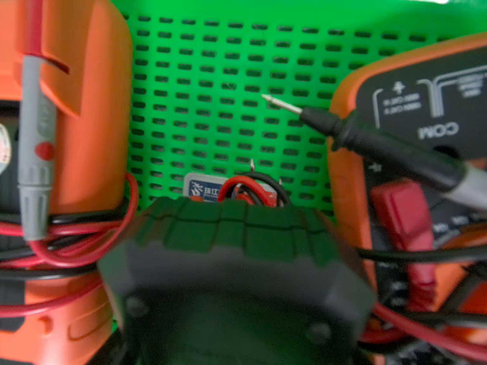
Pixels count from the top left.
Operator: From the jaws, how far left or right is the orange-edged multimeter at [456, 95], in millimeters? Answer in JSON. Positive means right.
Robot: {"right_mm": 70}
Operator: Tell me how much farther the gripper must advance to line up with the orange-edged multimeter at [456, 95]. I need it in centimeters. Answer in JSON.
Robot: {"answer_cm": 1.0}
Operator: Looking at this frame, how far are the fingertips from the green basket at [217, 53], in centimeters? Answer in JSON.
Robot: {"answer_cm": 11.4}
